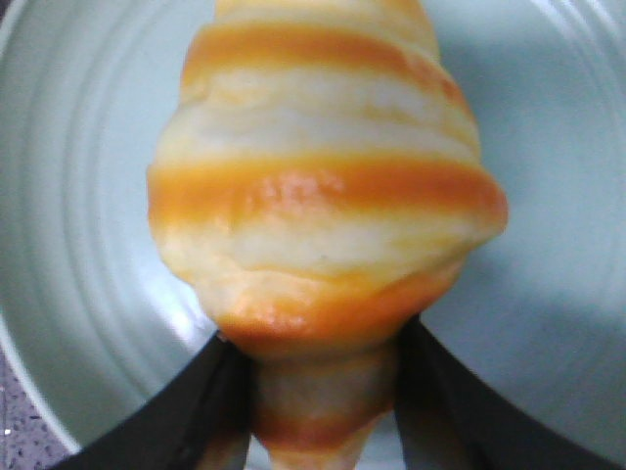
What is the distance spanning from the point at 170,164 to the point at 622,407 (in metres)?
0.13

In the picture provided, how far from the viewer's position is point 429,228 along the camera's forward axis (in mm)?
85

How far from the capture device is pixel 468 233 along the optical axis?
9.0 centimetres

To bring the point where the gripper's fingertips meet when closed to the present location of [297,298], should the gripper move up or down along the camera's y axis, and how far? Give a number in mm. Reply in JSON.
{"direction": "up", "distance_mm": 19}

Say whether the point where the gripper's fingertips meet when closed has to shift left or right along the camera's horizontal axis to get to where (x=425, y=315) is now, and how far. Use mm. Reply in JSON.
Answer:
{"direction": "right", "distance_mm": 31}

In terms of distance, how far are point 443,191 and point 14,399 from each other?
14.5 cm

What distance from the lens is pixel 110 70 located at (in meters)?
0.14

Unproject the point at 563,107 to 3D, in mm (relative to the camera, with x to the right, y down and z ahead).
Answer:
(72, -33, 139)

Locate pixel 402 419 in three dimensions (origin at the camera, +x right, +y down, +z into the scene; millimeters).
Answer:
(20, 41, 102)

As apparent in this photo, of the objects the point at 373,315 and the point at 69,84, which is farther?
the point at 69,84

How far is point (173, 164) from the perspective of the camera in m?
0.09

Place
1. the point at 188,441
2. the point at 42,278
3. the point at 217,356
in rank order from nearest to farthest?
the point at 188,441, the point at 217,356, the point at 42,278

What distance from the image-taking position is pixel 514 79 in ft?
0.46

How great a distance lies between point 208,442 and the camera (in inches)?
3.00

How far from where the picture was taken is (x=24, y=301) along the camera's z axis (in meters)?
0.13

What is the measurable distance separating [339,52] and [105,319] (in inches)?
4.03

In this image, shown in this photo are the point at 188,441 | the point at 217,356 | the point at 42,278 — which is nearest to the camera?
the point at 188,441

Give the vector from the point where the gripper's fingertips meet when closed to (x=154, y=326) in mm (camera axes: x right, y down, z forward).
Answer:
(-49, -2, 26)

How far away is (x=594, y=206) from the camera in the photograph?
0.14 m

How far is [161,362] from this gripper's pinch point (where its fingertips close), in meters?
0.05

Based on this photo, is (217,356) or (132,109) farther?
(132,109)

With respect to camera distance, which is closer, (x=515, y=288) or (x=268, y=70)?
(x=268, y=70)

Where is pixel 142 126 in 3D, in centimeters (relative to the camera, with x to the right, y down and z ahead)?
(-5.0, -2.9, 14.4)

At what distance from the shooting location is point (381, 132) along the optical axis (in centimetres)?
8.4

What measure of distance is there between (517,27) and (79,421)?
0.16 metres

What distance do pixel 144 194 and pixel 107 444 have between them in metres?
0.09
